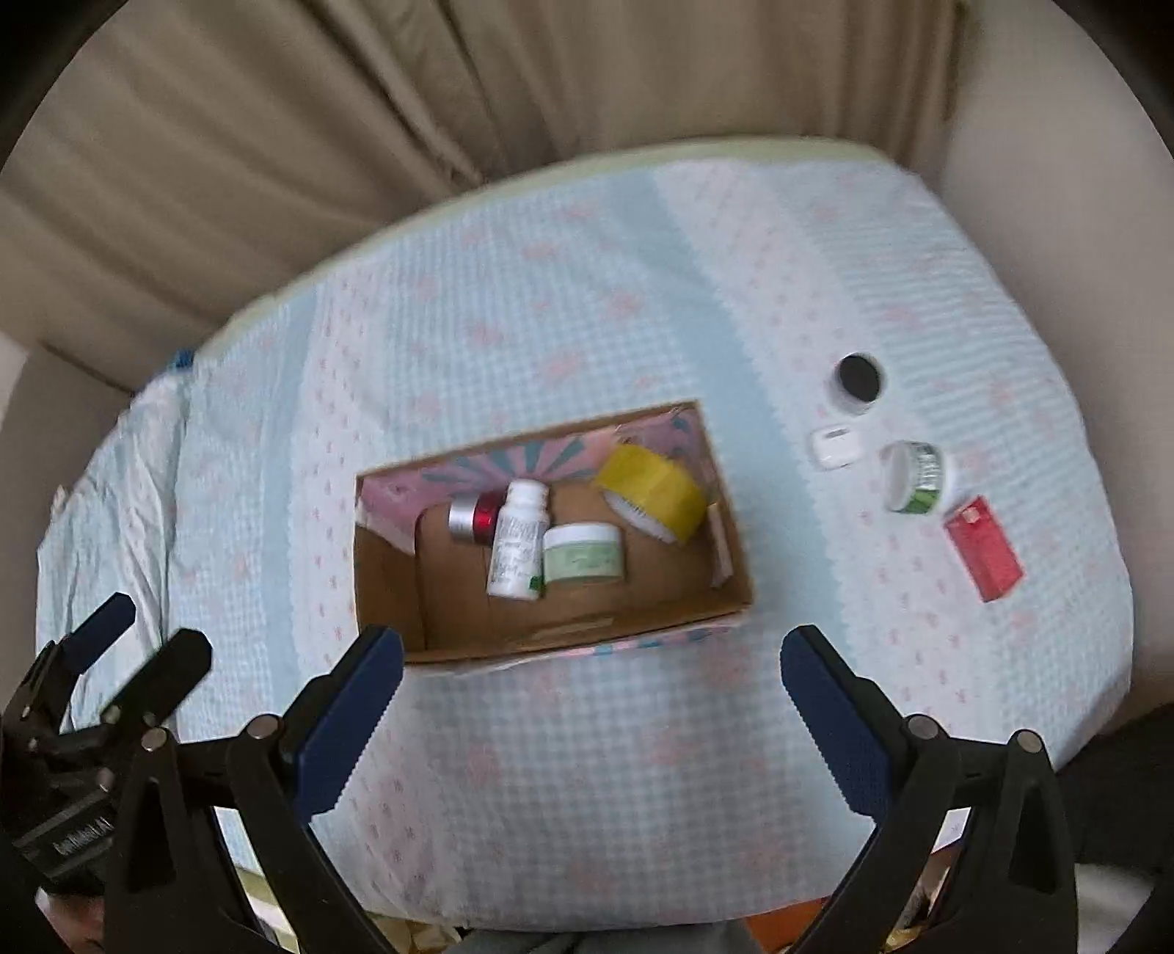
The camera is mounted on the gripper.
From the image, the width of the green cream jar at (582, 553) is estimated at 6.7 centimeters.
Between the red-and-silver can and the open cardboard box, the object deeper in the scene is the red-and-silver can.
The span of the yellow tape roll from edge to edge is 9.1 centimeters.
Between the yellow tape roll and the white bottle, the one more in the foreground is the yellow tape roll.
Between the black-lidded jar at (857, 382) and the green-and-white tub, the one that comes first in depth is the green-and-white tub.
